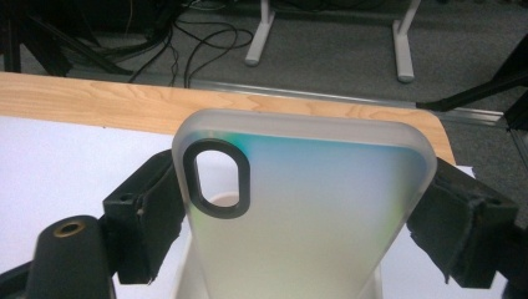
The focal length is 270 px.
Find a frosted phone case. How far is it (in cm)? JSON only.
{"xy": [336, 173], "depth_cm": 6.8}
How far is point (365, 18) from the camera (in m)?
1.633
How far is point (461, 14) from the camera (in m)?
1.642
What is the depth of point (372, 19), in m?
1.625
